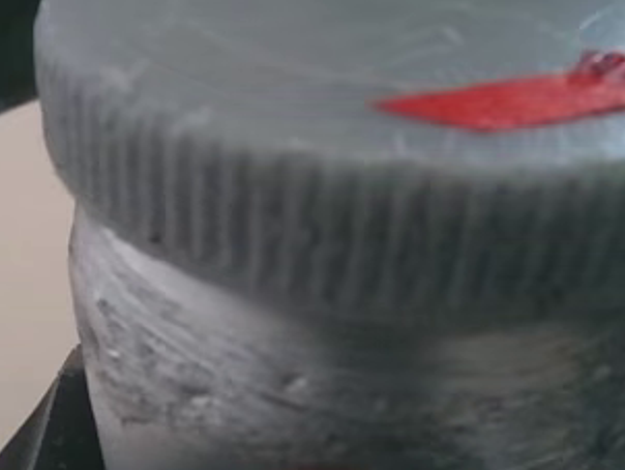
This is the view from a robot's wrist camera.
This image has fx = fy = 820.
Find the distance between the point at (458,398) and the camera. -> 52 mm.
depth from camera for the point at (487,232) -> 50 mm.
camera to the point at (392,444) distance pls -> 52 mm.
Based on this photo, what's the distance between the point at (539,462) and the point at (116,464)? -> 30 mm.
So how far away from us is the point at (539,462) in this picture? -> 55 mm.
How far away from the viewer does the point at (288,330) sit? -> 51 mm.
